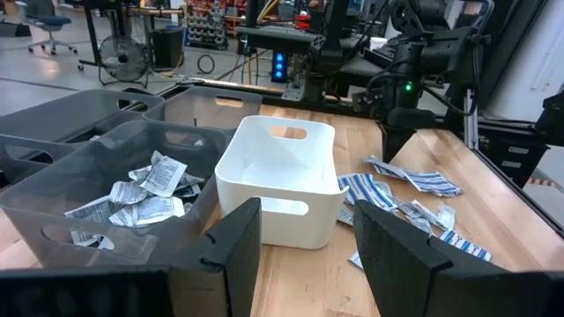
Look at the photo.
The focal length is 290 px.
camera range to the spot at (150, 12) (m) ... 3.380
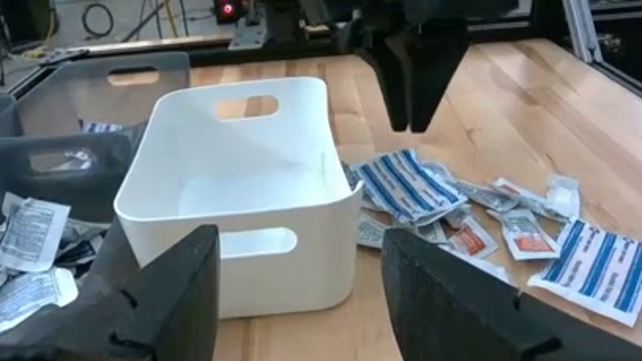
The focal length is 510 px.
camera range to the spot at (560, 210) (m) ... 0.382
